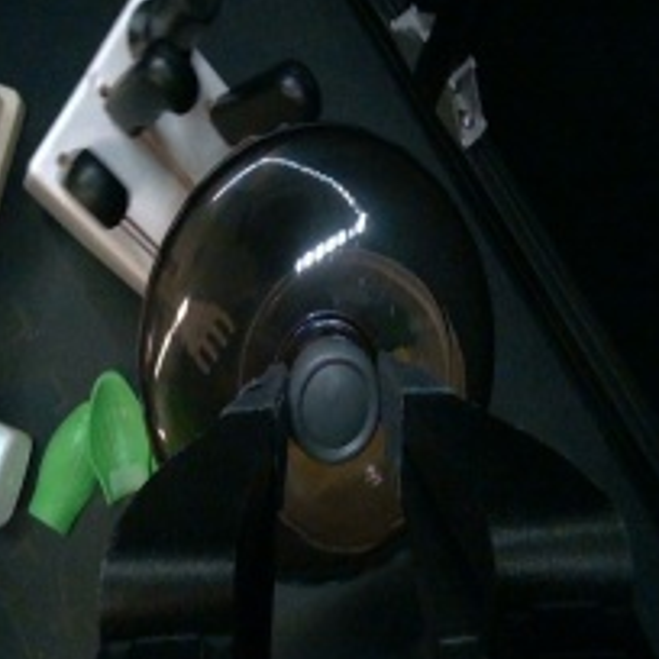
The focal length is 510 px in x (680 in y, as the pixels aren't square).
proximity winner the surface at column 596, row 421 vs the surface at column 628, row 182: The surface at column 628, row 182
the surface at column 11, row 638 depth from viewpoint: 27.3cm
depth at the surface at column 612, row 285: 29.0cm
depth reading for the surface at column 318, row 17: 34.6cm
